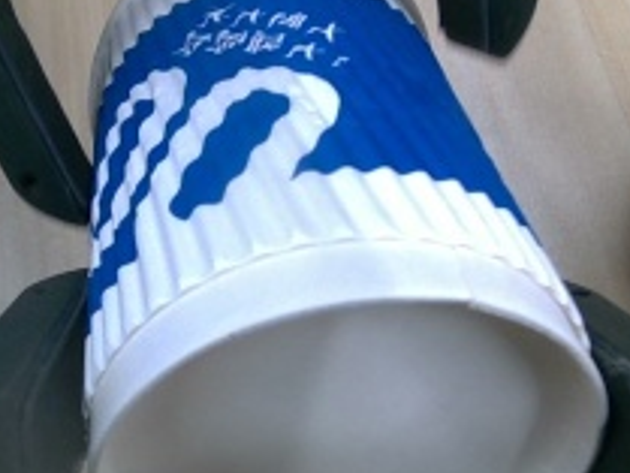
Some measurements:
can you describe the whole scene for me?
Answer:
a ridged blue and white cup fills most of the view, with its pale, round end facing the camera. dark gripper parts show around the edges, and there's a light, wood-like surface behind it all.
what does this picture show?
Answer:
it shows a close-up of a blue and white ridged paper cup lying on its side between dark gripper fingers.
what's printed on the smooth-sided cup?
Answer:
the cup's sides are ridged, not smooth
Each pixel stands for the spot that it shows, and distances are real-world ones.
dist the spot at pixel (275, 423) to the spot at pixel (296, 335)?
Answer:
12 mm.
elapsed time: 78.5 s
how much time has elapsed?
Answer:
78.5 seconds have elapsed.
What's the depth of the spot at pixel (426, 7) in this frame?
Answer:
217 mm.
